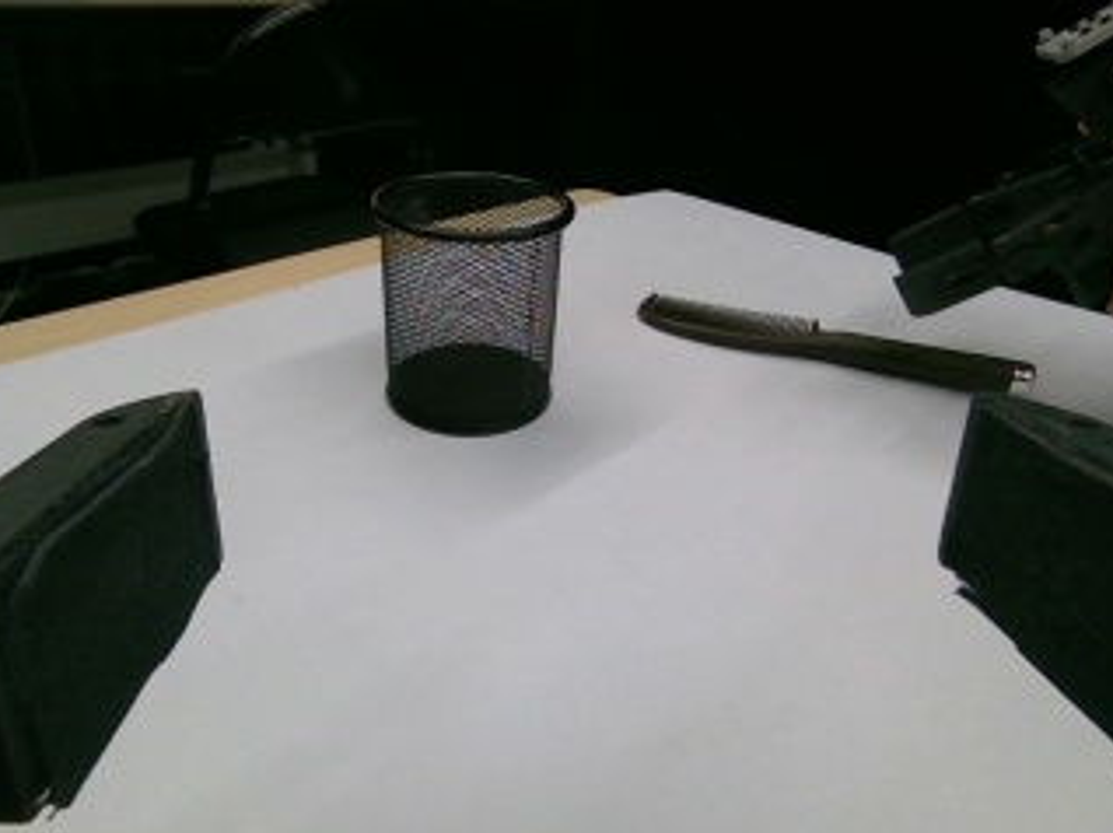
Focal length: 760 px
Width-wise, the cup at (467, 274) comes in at 74 mm.
